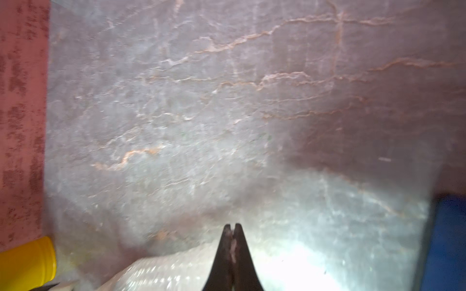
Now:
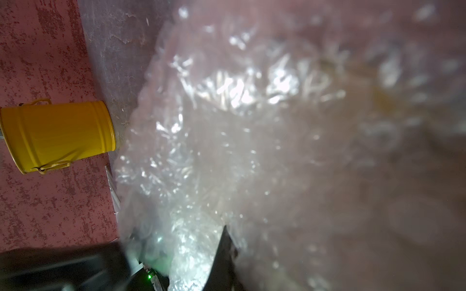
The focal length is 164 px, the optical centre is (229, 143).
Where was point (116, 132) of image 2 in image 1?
[59, 264]
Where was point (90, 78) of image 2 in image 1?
[37, 208]
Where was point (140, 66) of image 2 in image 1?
[93, 238]
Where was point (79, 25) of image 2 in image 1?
[37, 172]
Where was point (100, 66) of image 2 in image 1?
[55, 214]
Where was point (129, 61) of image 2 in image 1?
[86, 230]
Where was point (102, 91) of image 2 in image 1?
[51, 229]
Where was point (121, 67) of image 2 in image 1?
[78, 228]
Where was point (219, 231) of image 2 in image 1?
out of view
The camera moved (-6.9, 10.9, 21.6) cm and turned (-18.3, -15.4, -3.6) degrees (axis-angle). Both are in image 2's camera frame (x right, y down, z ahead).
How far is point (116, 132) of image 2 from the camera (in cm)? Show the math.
Match in image 1: (59, 264)
Lens distortion: small, but non-square pixels can throw off triangulation
Depth by eye ≈ 29.1 cm
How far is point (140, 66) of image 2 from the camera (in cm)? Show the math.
Match in image 1: (93, 238)
Lens distortion: small, but non-square pixels can throw off triangulation
Depth by eye ≈ 16.3 cm
